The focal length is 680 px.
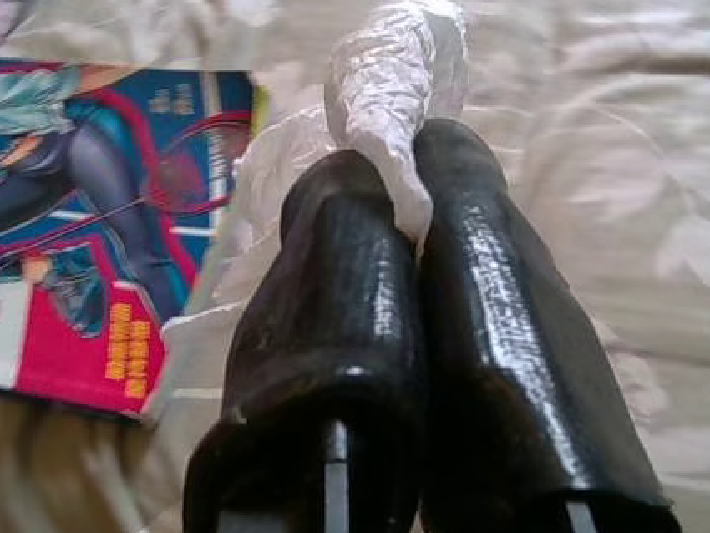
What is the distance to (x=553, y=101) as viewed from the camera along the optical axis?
302 millimetres

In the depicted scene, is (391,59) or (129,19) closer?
(391,59)

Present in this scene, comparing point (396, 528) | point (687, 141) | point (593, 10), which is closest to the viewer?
point (396, 528)

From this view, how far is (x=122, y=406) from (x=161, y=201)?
0.084 m

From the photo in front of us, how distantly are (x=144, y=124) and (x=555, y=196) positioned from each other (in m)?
0.176

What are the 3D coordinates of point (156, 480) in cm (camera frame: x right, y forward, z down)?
(-6.9, 23.4, 7.4)

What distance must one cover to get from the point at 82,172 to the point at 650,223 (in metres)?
0.232

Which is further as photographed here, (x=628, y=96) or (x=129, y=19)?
(x=129, y=19)

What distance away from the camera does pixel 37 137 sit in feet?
0.970

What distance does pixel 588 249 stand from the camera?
0.849 feet

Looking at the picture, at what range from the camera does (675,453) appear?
8.50 inches

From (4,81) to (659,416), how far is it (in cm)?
31.1

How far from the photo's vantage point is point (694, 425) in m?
0.220

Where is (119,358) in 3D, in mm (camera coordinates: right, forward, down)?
(-84, 241, 33)

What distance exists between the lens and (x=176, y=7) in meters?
0.354

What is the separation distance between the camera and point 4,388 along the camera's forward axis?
24.1 centimetres

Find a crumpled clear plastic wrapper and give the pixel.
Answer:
(393, 79)

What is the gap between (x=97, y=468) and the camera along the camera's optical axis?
0.239 metres
